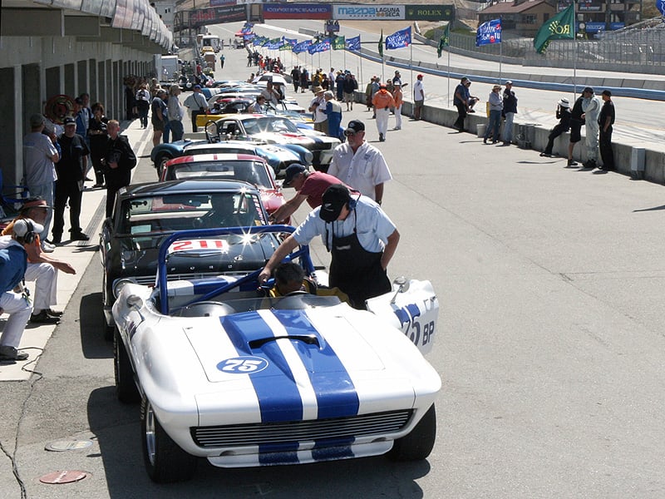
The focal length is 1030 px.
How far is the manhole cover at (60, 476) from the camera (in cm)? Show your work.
Edge pixels: (39, 478), (88, 476)
Actual span: about 28.2 cm
Apparent span = sqrt((88 - 39)^2 + (478 - 476)^2) = 49 px
Distance from the camera = focal length * actual span / apparent span = 1030 * 28.2 / 49 = 592.8 cm
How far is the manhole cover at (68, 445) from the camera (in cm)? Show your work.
Edge pixels: (44, 446), (92, 445)
Actual span: about 30.5 cm
Apparent span = sqrt((92 - 44)^2 + (446 - 445)^2) = 48 px
Distance from the camera = focal length * actual span / apparent span = 1030 * 30.5 / 48 = 654.5 cm
